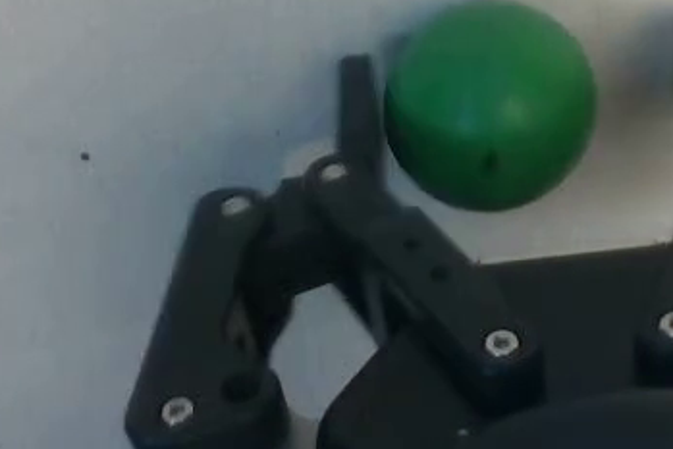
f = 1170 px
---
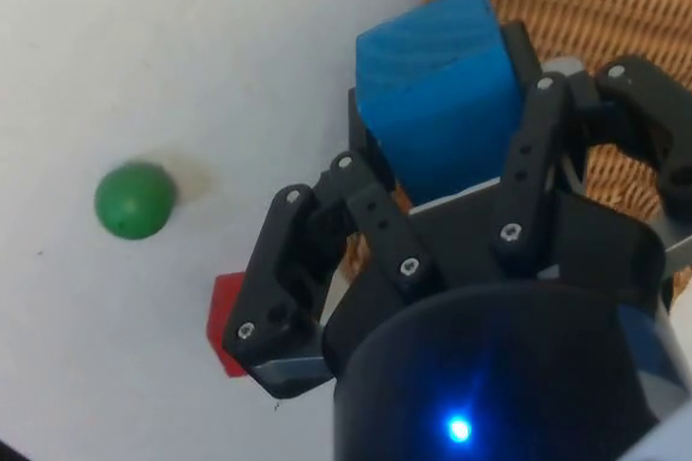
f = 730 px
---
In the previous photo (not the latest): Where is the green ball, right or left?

right

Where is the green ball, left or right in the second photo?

left

